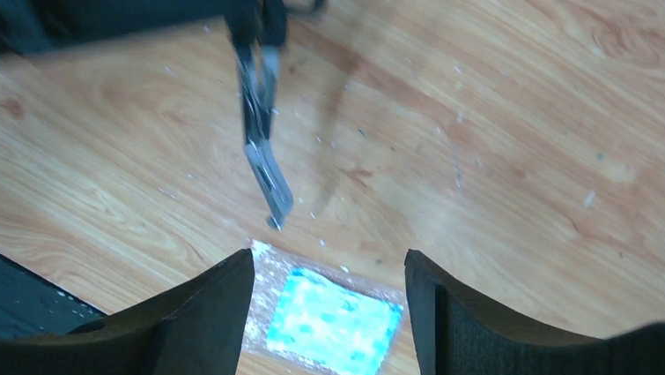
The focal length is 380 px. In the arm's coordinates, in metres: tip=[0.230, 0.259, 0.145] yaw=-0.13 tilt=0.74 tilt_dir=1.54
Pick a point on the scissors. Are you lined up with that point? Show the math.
Scissors: at (270, 46)
Spot straight below the gripper: (350, 213)
Offset right in the image ~ -0.032 m
Offset up in the image ~ 0.093 m
Image right, in the arm's axes = (cos(yaw), sin(yaw)) = (cos(-0.13), sin(-0.13)) = (0.992, -0.130)
Image up, in the arm's axes = (-sin(yaw), cos(yaw)) = (0.130, 0.992)
Move = offset right * image right + offset up * image up = -0.032 * (0.992, -0.130) + 0.093 * (0.130, 0.992) = (-0.020, 0.096) m
Goal = tip + move = (0.230, 0.259) + (-0.020, 0.096) = (0.210, 0.355) m
Length of the move = sqrt((-0.020)**2 + 0.096**2) = 0.098 m
Lined up (within 0.02 m)? 0.098 >= 0.02, so no
